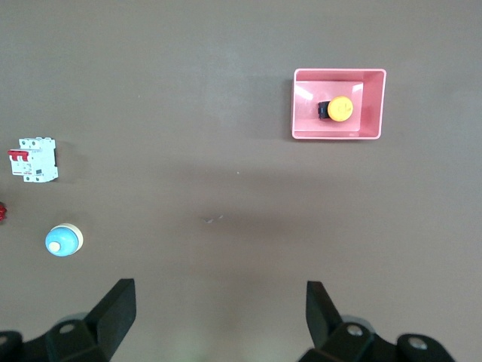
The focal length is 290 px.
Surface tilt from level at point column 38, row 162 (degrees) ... 89
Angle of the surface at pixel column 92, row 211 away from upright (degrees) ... 90
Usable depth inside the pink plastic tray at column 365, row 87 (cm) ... 6.5
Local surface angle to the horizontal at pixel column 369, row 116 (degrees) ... 83
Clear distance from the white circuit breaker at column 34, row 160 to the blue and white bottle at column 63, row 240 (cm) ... 9.0
